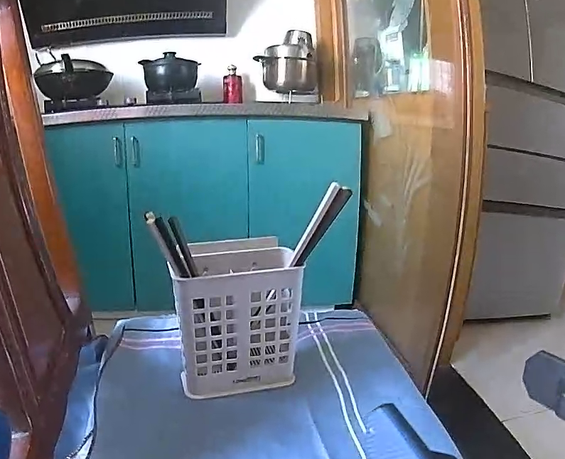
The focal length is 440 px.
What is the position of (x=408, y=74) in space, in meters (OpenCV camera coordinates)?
(0.406, -0.480, 1.265)

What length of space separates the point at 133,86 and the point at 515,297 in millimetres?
1873

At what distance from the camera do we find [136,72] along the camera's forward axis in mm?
1768

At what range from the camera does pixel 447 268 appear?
42.01 inches

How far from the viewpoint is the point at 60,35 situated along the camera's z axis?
1615mm

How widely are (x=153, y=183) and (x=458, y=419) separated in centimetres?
122.4

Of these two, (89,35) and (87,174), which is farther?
(89,35)

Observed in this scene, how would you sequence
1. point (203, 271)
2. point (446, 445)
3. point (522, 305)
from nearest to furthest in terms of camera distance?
point (446, 445) → point (203, 271) → point (522, 305)

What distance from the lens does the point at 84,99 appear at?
1523 millimetres

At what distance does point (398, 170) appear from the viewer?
4.476ft

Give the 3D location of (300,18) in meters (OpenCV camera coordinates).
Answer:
(0.131, -1.000, 1.914)

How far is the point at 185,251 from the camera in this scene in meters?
0.41

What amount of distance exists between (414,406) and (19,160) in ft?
1.60

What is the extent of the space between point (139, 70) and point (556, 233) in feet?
6.36

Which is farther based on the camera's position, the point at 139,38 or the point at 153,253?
the point at 139,38

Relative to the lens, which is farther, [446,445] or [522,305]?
[522,305]

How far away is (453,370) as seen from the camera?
1337mm

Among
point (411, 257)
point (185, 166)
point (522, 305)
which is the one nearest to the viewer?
point (411, 257)

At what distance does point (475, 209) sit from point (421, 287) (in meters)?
0.29

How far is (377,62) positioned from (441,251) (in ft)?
2.44

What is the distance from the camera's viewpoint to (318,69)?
1.91m

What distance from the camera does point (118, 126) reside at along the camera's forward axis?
1373mm

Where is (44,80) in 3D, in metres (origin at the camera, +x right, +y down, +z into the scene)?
(-0.887, -0.616, 1.453)
